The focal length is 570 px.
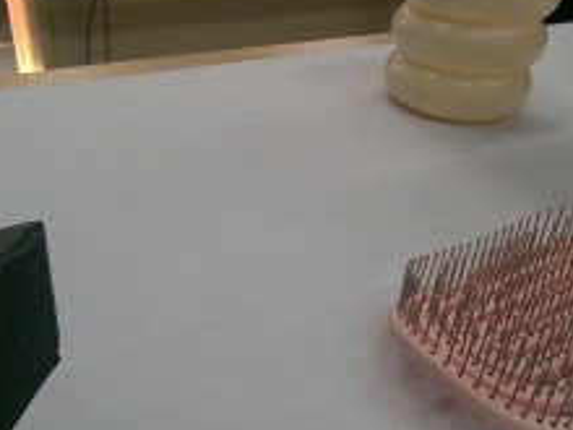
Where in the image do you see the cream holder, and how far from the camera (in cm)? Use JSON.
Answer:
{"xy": [477, 35], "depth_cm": 35.6}

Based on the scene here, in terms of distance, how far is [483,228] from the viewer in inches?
11.12

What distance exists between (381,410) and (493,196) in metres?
0.17

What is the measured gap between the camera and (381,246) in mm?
262

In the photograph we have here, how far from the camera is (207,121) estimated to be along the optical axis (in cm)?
37.4

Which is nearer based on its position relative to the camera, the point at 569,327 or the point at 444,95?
the point at 569,327

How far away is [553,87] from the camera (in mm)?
479

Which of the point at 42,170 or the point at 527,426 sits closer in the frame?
the point at 527,426

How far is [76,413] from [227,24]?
1.65m

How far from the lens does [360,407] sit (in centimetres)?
18.2

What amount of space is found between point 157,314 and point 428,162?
197 mm

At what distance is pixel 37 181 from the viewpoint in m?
0.29

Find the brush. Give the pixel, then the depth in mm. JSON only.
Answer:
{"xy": [527, 321], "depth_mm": 211}

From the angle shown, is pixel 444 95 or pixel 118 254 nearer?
pixel 118 254

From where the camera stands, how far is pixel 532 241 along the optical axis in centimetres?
26.0

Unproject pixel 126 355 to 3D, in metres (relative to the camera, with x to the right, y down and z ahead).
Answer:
(-0.056, 0.049, 0.194)

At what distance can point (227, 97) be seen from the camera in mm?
412

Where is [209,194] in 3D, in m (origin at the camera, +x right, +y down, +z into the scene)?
(-0.040, -0.011, 0.294)

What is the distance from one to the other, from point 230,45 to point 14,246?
5.692 ft
